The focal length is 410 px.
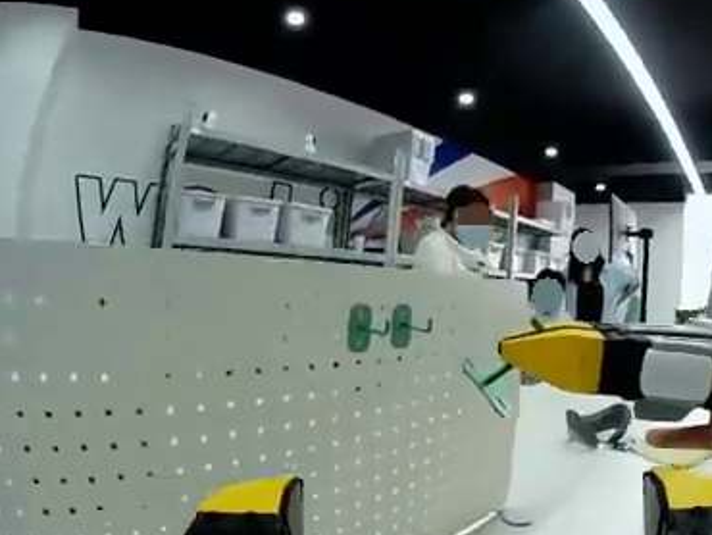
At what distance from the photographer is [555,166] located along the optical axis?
15.784 feet

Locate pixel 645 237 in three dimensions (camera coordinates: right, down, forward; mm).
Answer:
(1523, -183, 1773)

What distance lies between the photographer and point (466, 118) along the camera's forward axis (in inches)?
155.15

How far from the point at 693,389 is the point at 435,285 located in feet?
1.07

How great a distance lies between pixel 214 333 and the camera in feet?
0.99

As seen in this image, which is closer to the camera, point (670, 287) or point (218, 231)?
point (218, 231)

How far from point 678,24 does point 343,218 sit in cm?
291.2

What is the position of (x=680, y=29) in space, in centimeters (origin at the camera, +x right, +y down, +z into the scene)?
(203.3, -172.0, 176.0)

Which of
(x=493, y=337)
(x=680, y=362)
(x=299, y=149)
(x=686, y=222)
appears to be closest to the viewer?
(x=680, y=362)

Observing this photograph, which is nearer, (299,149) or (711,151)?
(299,149)

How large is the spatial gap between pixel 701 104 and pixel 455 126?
8.303 feet

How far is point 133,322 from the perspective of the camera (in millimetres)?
264

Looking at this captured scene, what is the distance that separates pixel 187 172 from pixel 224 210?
505mm

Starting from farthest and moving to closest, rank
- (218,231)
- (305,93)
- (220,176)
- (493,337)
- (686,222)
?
(686,222) → (305,93) → (220,176) → (218,231) → (493,337)

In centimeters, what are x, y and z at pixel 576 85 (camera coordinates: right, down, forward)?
(181.6, -165.0, 293.5)

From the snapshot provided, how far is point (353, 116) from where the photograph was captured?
131.05 inches

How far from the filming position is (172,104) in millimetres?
2419

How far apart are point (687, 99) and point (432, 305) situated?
379.9 cm

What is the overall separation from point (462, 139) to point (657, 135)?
7.291 ft

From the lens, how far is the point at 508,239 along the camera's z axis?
354.9cm

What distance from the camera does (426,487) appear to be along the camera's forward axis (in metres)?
0.43

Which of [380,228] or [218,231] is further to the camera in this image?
[380,228]

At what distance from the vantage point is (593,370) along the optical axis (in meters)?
0.14
